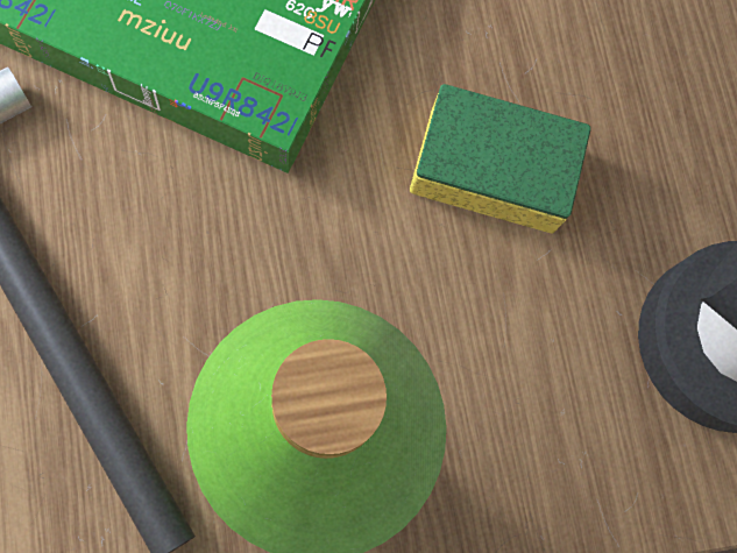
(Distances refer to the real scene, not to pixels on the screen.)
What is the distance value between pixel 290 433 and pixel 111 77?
1.255ft

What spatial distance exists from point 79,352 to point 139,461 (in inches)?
2.76

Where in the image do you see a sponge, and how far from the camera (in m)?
(501, 158), 0.573 m

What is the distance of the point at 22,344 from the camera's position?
55.6 centimetres

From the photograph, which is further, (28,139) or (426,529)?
(28,139)

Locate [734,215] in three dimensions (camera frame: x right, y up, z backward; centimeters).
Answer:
(22.5, 3.7, -61.6)

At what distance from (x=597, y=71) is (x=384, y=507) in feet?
1.345

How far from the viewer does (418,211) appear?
23.56 inches

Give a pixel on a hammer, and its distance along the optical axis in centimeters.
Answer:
(25, 285), 53.9 centimeters

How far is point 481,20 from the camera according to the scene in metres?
0.635

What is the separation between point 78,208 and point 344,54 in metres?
0.188

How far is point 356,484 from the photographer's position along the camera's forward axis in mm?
288

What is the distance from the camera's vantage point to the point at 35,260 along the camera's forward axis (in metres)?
0.554

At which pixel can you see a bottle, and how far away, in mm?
(318, 425), 252 mm

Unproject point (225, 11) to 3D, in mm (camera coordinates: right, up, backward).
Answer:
(-86, 159, -580)

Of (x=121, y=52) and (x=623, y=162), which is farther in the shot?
(x=623, y=162)

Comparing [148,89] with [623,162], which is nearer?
[148,89]

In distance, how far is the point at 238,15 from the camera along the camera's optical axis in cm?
58.0

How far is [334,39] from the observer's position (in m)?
0.582

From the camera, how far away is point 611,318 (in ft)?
1.944
